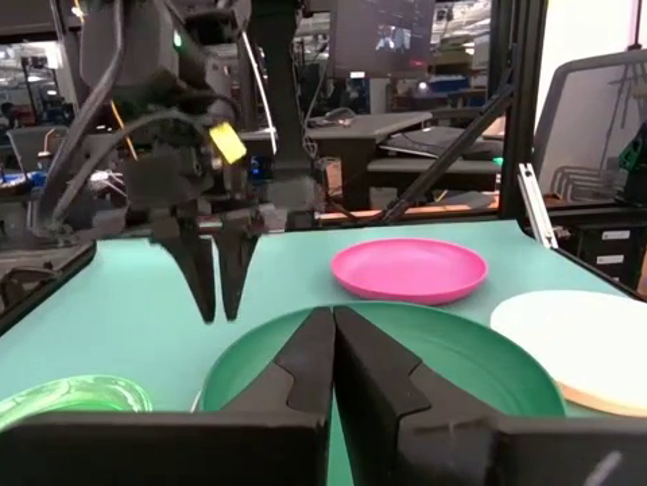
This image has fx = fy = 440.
Kindly provide the distance between the surface at (64, 385) and the surface at (609, 197). Report lengths in cm. A rough figure will do. 98 centimeters
Camera distance of the surface at (64, 385)? Report lengths in cm. A rough figure will do. 37 centimeters
Looking at this photo, would you say the surface at (564, 60) is nearer to the camera than the surface at (636, 371)? Nope
Need depth of the surface at (368, 398) from the camera. Report lengths in cm. A rough figure will do. 7 centimeters
What distance is the surface at (609, 197) from the camera at? Report lengths in cm. A rough figure will do. 90 centimeters
What's the z-distance of the surface at (599, 91) from the camera? Report lengths in cm. A rough figure will do. 126 centimeters
In this picture, how far from the camera is the surface at (217, 107)? Report lengths in cm. A rough figure will do. 32 centimeters
How far is the surface at (217, 107) located from the surface at (368, 398)? Report lengths in cm. A rough figure will do. 29 centimeters
